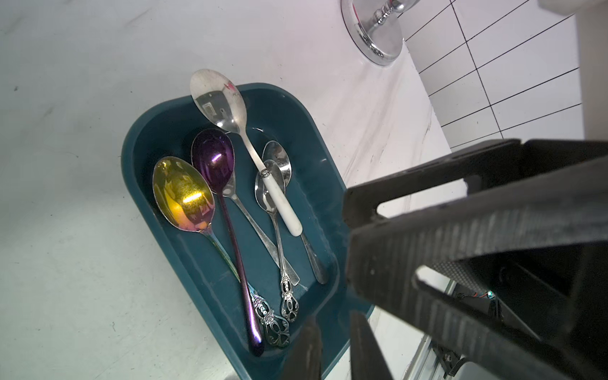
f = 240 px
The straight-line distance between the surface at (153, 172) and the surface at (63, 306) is 0.102 meters.
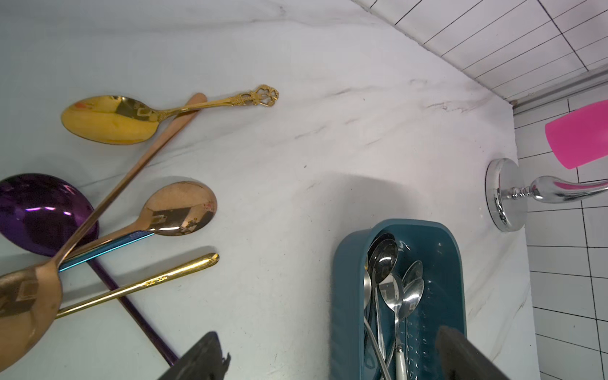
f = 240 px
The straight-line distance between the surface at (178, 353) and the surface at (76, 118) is 0.168 meters.
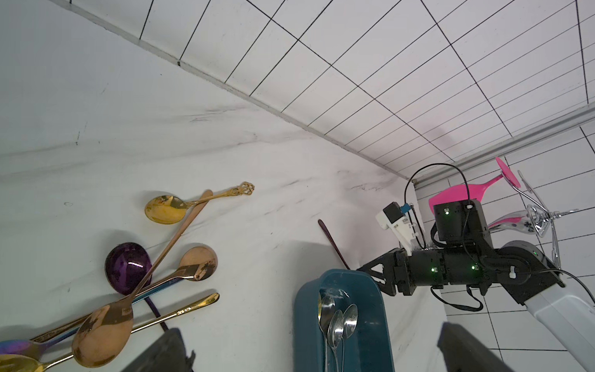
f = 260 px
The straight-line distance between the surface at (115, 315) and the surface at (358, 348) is 0.372 meters.
